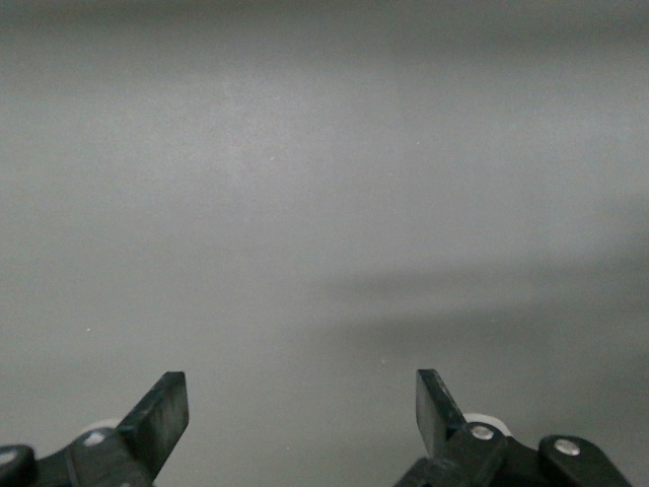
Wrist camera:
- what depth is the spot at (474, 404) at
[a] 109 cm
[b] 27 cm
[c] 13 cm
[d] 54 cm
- [d]
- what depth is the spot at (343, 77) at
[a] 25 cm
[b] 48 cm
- [b]
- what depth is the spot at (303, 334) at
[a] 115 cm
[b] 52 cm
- [b]
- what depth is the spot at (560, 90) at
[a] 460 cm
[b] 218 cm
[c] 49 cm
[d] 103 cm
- [c]
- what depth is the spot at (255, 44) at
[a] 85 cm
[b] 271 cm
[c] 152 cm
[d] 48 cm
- [d]
